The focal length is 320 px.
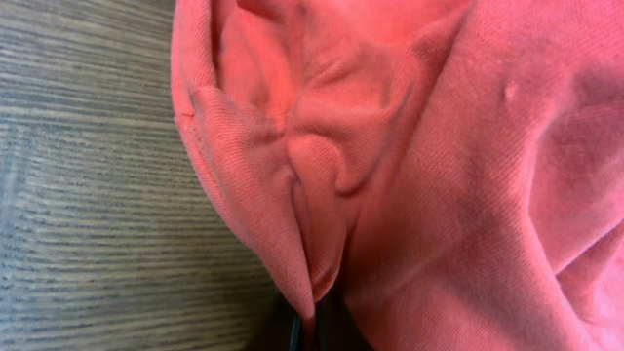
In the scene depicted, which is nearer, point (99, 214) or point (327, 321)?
point (327, 321)

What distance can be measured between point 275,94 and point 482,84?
0.066 metres

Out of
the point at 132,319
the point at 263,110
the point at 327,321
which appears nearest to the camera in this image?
the point at 327,321

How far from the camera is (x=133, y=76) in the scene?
4.08 inches

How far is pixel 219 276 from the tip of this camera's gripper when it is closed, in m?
0.030

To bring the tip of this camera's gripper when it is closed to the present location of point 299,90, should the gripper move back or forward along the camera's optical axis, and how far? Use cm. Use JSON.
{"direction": "forward", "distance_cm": 1.8}

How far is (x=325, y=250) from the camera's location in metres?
0.100

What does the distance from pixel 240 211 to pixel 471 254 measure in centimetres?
6.5

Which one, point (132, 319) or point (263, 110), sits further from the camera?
point (263, 110)

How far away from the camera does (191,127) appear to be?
0.340 ft

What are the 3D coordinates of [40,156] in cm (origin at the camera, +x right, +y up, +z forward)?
(-7.4, 0.6, 8.6)

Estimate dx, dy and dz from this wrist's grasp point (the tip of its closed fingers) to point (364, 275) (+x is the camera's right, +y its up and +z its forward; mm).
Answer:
(17, 3, 3)

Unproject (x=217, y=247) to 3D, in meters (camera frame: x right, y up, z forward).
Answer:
(-0.031, -0.023, 0.104)

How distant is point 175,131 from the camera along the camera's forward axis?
0.349 ft

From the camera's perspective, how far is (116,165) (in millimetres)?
95

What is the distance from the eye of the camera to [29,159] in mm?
84

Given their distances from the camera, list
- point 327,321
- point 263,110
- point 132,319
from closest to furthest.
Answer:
point 327,321
point 132,319
point 263,110

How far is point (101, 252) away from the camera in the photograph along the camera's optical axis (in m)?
0.087

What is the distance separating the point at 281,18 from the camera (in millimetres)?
118

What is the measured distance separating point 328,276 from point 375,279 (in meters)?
0.015

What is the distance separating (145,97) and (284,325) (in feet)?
0.279

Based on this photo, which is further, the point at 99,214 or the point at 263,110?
the point at 263,110

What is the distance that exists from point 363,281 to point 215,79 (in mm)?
82

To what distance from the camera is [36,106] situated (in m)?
0.088

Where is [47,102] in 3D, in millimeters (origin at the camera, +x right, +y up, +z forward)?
(-76, 21, 89)

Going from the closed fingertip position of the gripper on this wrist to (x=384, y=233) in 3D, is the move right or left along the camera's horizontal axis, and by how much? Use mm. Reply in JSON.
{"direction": "right", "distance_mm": 22}
